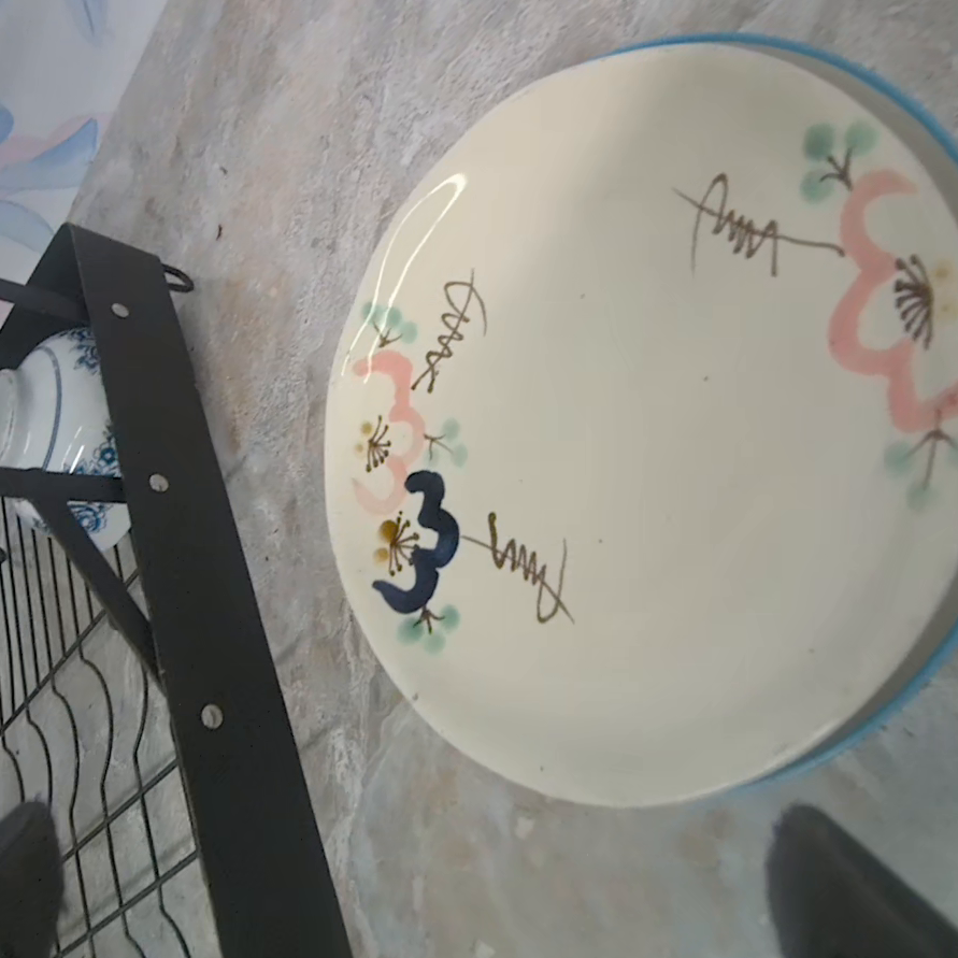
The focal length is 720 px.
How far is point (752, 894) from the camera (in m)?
0.189
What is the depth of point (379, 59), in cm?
33.2
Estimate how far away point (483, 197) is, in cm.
25.1
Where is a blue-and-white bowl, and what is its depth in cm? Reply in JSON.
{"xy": [48, 424], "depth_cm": 34.2}
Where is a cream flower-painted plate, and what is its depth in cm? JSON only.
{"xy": [667, 413], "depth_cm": 21.0}
